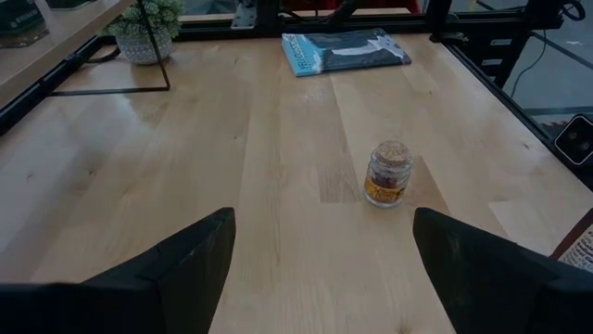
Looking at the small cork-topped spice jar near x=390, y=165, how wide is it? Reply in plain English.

The small cork-topped spice jar near x=390, y=165 is approximately 3.7 cm in width.

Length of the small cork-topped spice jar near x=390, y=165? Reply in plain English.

At its longest, the small cork-topped spice jar near x=390, y=165 measures roughly 6.5 cm.

